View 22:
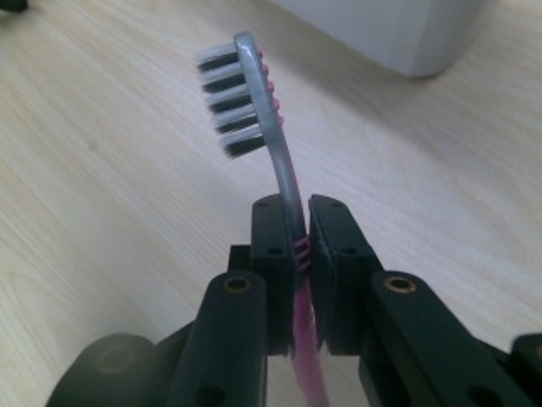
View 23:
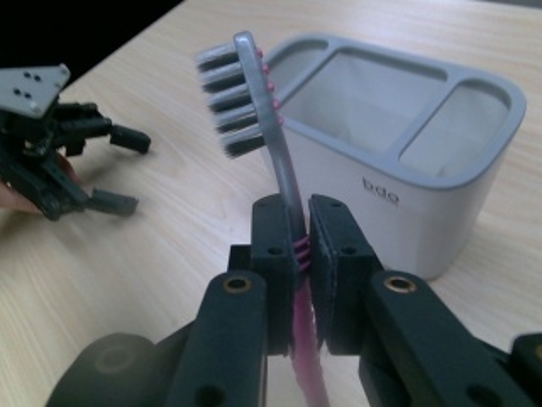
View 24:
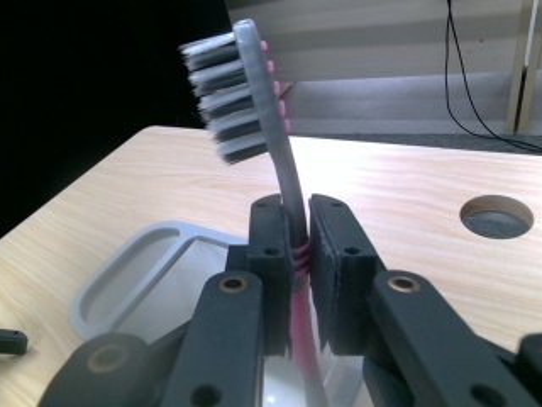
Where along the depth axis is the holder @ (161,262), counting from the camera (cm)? 19.2 cm from the camera.
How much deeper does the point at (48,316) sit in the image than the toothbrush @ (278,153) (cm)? Depth difference is 26.6 cm.
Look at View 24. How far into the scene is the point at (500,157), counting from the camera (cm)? Its depth is about 34.2 cm.
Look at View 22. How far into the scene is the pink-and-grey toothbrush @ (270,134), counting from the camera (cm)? About 9.2 cm from the camera.
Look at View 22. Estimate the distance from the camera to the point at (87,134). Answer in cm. The depth is 21.2 cm.
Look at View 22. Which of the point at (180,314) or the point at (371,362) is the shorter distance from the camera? Pretty sure it's the point at (371,362).
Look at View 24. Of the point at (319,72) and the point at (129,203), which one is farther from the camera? The point at (319,72) is deeper.
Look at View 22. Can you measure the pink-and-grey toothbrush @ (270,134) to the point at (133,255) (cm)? Roughly 12.7 cm.
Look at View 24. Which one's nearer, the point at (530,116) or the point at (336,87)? That's the point at (530,116).
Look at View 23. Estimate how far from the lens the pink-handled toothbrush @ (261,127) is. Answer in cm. About 9.2 cm from the camera.
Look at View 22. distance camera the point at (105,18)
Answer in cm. About 23.2 cm.
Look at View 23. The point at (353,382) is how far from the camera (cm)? I'd say 22.4 cm.
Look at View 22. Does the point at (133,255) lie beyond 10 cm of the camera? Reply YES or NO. YES.
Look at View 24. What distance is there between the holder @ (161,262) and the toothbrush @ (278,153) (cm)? The distance is about 12.6 cm.
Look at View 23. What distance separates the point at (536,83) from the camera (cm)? Estimated at 32.0 cm.
